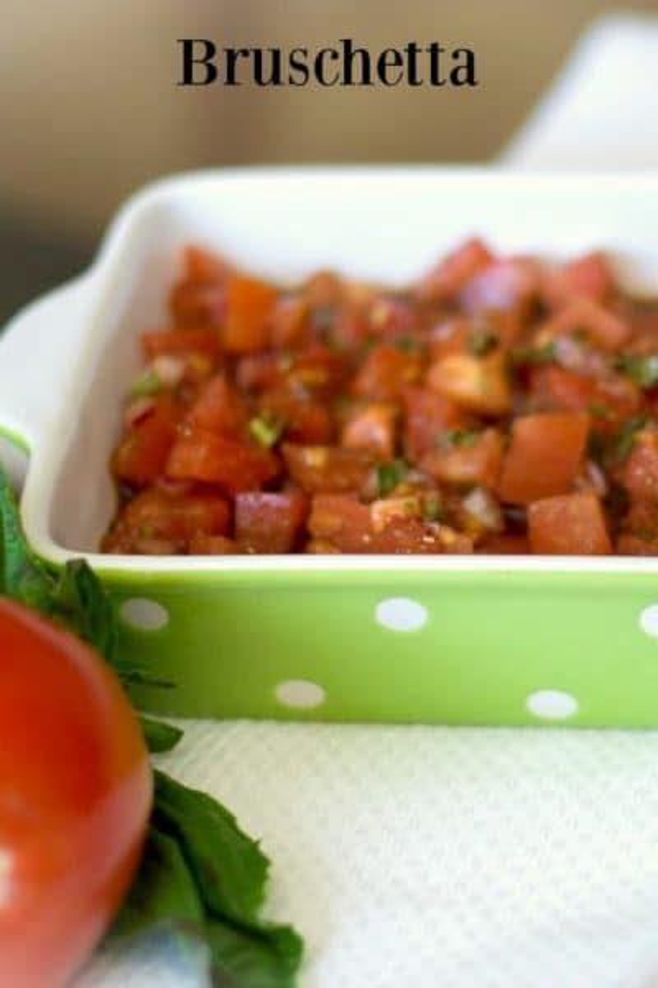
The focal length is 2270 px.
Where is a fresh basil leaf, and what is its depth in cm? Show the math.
Pixel: (213, 847)
Edges: (157, 771), (257, 909)
Apparent size = √((257 - 157)² + (909 - 771)²) = 170 px
Actual size ≈ 2.9 cm
Depth = focal length · actual size / apparent size = 2270 · 2.9 / 170 = 38.7 cm
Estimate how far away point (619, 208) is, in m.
0.527
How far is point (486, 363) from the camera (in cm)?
48.7
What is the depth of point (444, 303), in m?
0.532
